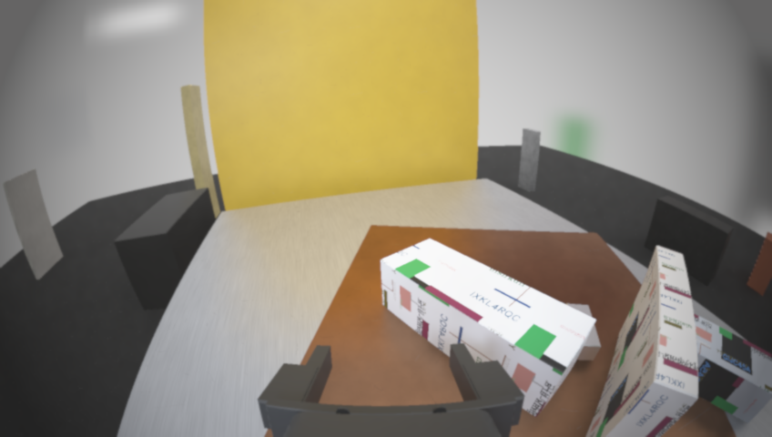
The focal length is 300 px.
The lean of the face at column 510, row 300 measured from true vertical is 90°.
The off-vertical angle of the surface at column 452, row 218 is 90°.
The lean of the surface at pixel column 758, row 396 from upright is 0°.
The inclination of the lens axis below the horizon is 23°.
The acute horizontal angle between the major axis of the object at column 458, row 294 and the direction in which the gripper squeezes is 52°.
